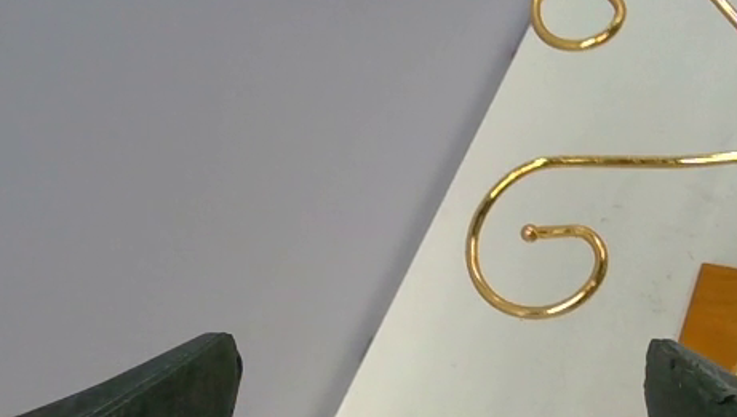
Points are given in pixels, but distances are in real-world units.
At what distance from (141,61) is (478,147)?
1.149 ft

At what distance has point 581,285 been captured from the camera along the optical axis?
565 mm

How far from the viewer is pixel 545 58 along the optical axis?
0.707 m

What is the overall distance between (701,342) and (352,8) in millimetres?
372

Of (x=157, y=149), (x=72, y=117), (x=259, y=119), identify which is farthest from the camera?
(x=259, y=119)

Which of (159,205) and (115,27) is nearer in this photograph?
(115,27)

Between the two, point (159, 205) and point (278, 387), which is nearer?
point (159, 205)

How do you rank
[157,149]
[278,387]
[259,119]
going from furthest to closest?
[278,387]
[259,119]
[157,149]

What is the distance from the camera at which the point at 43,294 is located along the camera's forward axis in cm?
43.4

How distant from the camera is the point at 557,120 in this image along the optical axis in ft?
2.167

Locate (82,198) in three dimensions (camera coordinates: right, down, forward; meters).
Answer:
(-0.169, -0.004, 0.441)

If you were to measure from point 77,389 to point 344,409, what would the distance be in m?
0.249

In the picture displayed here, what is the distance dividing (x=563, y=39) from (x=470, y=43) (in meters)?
0.095

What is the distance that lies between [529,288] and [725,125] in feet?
0.714

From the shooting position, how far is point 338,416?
635mm

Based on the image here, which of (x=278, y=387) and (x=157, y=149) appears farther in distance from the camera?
(x=278, y=387)

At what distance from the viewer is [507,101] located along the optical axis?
706 mm

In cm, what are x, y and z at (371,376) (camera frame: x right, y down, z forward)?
(0.4, 15.6, 63.6)

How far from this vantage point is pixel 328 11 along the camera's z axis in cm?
55.4

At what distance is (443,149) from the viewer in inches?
27.32

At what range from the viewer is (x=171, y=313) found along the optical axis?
1.647 feet

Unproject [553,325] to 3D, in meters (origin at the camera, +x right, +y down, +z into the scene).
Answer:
(0.156, 0.098, 0.562)

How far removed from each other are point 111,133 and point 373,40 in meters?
0.237
